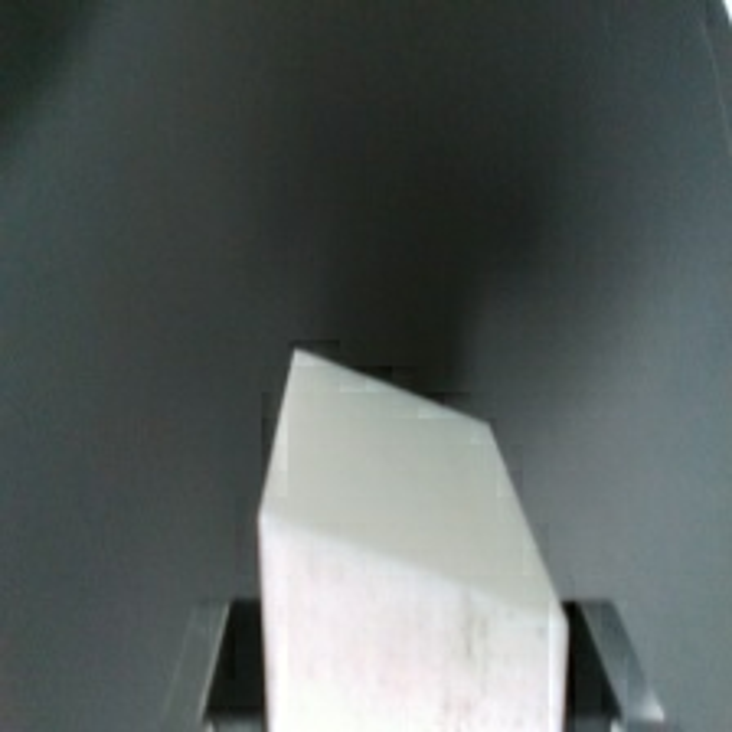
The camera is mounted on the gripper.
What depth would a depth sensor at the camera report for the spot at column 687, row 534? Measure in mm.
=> 119mm.
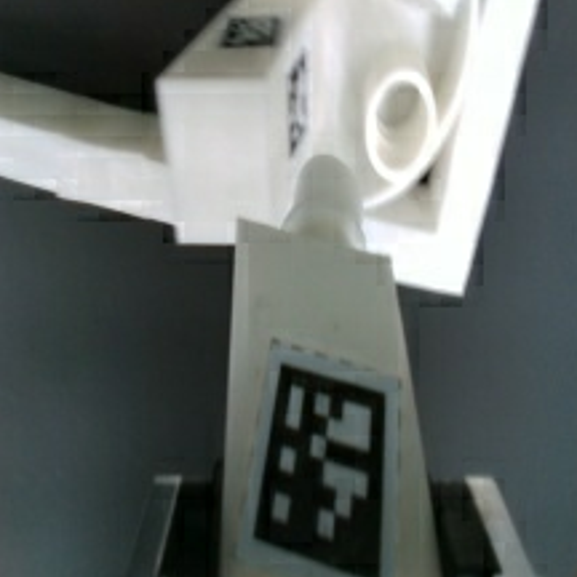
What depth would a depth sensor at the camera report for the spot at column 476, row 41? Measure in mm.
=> 181mm.
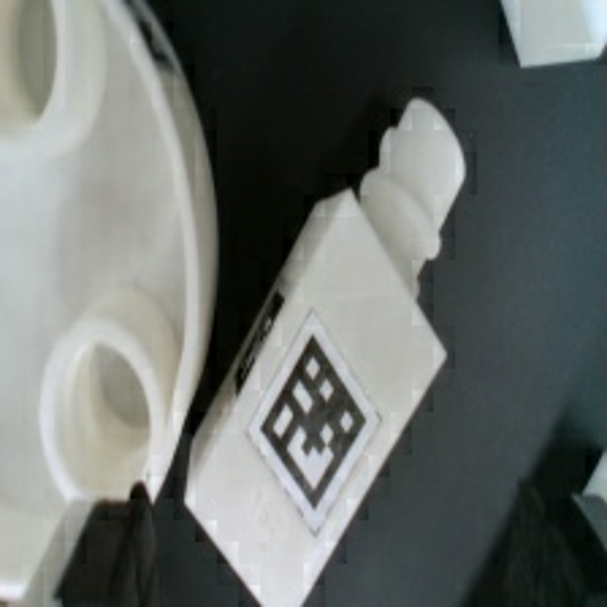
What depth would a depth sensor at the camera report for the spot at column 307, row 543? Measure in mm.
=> 117mm.
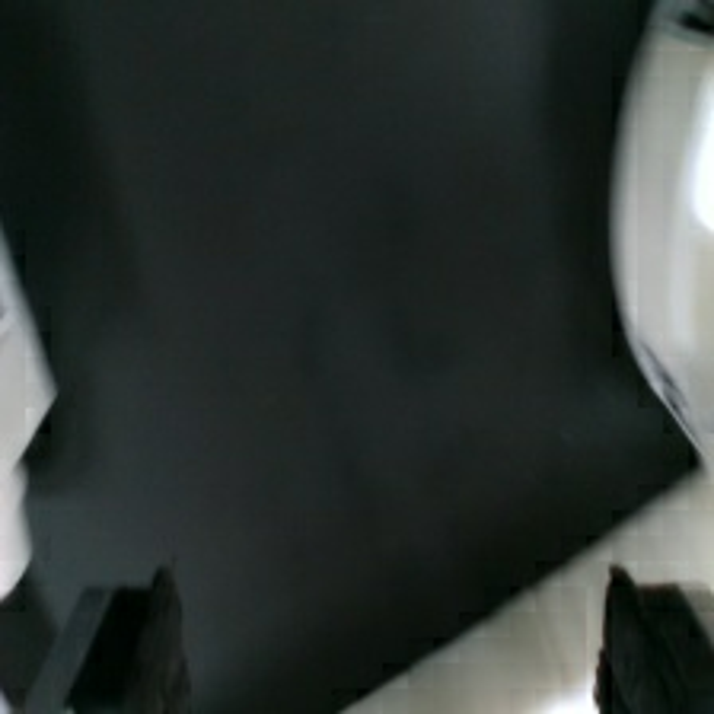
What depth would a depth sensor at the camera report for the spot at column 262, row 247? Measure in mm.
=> 177mm.
